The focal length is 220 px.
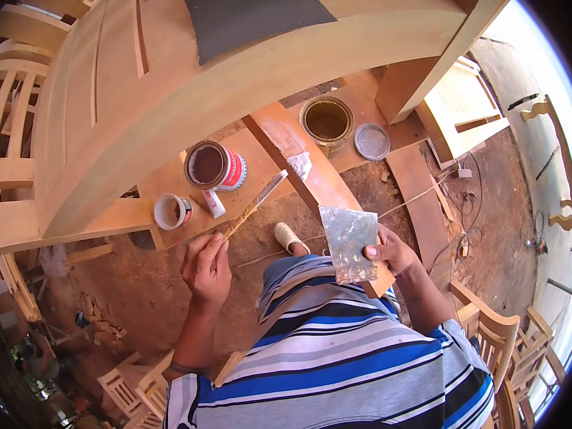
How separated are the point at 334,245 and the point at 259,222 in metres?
1.076

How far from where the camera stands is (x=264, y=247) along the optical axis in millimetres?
1319

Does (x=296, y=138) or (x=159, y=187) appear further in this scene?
(x=159, y=187)

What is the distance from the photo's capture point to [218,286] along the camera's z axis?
0.293 metres

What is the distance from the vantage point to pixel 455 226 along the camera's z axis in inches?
44.24

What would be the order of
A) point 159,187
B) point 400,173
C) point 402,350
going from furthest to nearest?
point 400,173 → point 159,187 → point 402,350

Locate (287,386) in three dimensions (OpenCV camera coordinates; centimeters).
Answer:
(0.6, 16.7, 16.8)

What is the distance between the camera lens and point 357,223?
0.965ft

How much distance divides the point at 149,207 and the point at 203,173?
0.678 ft

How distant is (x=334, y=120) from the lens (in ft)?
1.701

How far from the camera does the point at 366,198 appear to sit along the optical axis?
1217mm

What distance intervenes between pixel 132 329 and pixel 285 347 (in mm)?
2332

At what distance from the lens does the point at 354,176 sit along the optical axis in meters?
1.202

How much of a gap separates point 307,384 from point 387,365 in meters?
0.081

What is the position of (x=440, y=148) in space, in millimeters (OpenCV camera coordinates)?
(345, -146, 382)

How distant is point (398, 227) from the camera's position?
3.990 ft

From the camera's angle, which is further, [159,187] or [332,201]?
[159,187]

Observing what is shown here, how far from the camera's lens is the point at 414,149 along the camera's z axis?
111.0 cm

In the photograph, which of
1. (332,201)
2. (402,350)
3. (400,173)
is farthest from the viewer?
(400,173)

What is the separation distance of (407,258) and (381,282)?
0.056m

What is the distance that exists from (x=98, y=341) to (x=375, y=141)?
3.482m

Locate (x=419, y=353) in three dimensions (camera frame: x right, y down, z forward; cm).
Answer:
(14.5, 14.1, 16.5)
